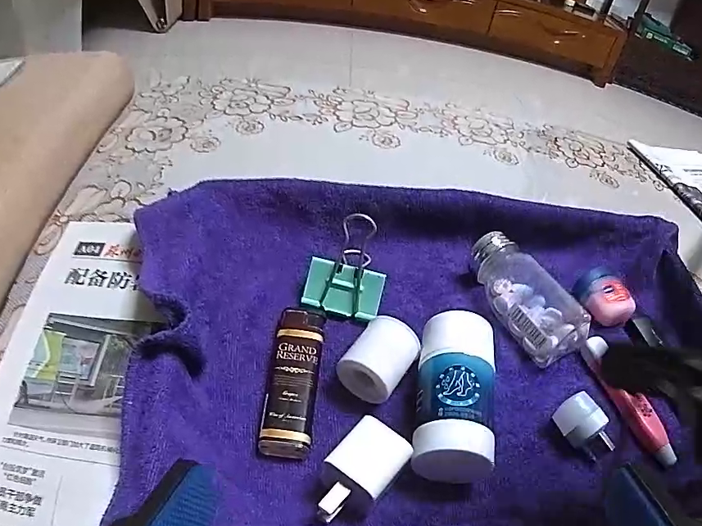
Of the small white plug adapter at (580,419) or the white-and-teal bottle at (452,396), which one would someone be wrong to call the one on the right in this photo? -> the white-and-teal bottle
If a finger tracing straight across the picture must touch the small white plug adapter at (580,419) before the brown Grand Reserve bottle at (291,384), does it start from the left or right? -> right
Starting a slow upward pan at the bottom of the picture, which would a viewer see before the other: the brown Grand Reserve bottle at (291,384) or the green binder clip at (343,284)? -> the brown Grand Reserve bottle
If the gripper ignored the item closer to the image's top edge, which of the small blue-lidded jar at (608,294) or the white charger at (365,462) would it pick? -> the white charger
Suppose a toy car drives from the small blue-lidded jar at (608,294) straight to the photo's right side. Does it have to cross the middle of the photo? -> no
